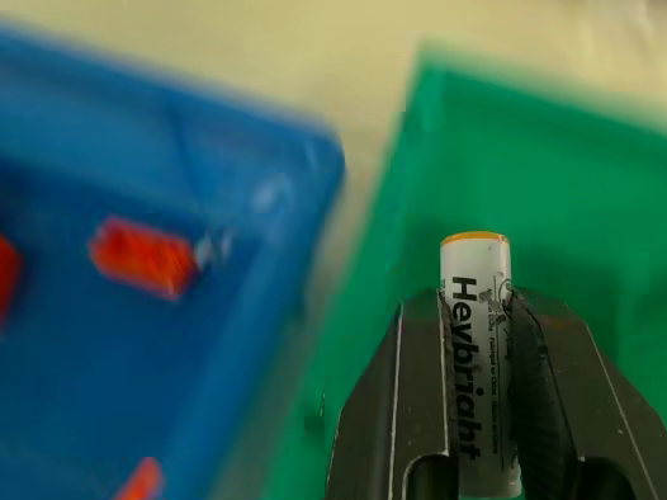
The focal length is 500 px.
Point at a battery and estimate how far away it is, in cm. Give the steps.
Pixel: (474, 258)
Opposite edges: (473, 231), (486, 497)
Size in pixels = sqrt((486 - 473)^2 + (497 - 231)^2) = 266 px
Real size ≈ 4.7 cm
Depth = focal length * real size / size in pixels = 500 * 4.7 / 266 = 8.8 cm
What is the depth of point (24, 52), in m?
0.15
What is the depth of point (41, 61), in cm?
14.8
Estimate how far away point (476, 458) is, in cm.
8.2
